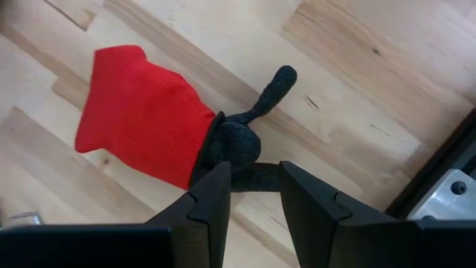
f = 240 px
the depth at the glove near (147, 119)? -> ~5.7 inches
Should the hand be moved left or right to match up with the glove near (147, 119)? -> left
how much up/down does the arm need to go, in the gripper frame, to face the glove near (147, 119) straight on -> up by 0.5 inches
